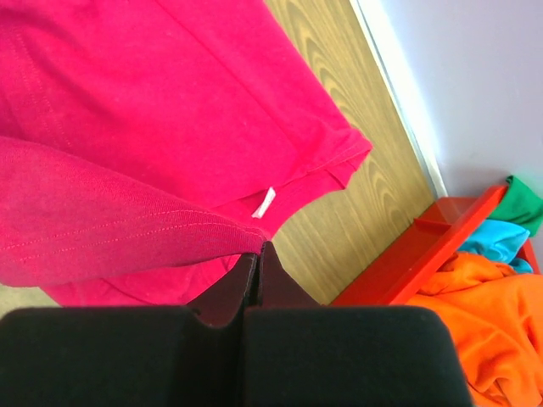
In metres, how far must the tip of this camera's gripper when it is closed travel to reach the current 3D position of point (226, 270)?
0.149

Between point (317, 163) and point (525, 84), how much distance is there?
0.186 m

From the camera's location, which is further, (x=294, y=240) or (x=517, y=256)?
(x=517, y=256)

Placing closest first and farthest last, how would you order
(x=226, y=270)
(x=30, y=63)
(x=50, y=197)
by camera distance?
(x=50, y=197)
(x=30, y=63)
(x=226, y=270)

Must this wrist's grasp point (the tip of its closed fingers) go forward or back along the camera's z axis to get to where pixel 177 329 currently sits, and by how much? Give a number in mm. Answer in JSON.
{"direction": "back", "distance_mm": 112}

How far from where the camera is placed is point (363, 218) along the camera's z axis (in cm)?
35.9

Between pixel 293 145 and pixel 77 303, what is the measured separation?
21.4cm

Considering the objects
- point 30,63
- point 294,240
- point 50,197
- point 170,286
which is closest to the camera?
point 50,197

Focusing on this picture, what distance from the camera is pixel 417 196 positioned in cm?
39.0

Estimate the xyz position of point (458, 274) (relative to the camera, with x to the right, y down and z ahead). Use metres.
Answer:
(0.172, 0.064, 0.307)

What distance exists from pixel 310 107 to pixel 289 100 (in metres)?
0.021

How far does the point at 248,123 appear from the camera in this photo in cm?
28.4

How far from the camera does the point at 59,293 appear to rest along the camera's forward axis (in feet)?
0.774

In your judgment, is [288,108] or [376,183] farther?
[376,183]

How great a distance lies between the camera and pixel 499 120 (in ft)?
1.033

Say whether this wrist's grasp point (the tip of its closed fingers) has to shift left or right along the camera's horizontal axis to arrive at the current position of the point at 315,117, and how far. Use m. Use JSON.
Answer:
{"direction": "right", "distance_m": 0.043}

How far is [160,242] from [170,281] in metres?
0.101

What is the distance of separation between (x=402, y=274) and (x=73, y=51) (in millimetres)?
327

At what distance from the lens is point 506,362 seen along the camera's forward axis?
0.287 meters

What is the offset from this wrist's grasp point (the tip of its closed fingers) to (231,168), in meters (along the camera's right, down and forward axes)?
(-0.030, -0.051, 0.134)

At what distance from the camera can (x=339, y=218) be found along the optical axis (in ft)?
1.134

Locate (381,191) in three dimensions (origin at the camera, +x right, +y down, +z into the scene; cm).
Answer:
(11.8, -1.5, 36.5)

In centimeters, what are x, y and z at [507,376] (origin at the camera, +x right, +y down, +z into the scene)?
(20.3, 14.9, 28.6)

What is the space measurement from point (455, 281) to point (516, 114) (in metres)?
0.162

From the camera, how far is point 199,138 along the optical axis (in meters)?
0.269

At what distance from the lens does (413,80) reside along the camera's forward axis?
358 millimetres

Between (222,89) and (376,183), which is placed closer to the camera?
(222,89)
